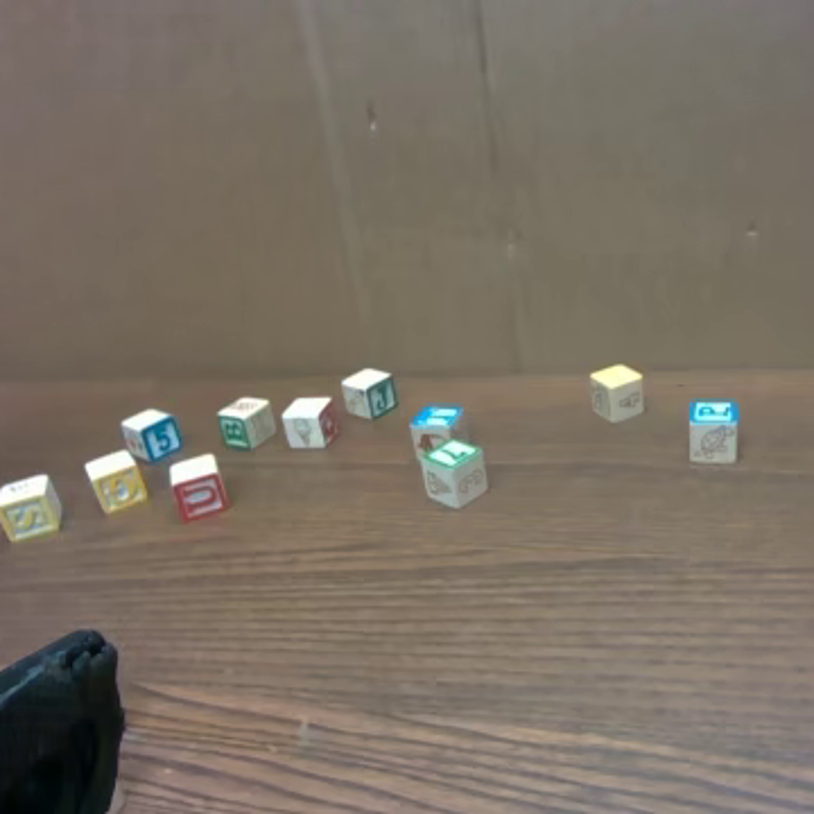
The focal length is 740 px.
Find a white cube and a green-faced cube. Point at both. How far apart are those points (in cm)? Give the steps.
White cube: at (713, 414), depth ≈ 46.9 cm
Green-faced cube: at (455, 475), depth ≈ 46.0 cm
Offset across the image ≈ 16.8 cm
Depth offset = 46.9 - 46.0 = 0.9 cm
Straight-line distance = √(offset across the image² + depth offset²) = √(16.8² + 0.9²) = 16.8 cm
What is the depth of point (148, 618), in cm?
40.5
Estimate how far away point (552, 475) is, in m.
0.49
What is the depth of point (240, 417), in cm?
57.1
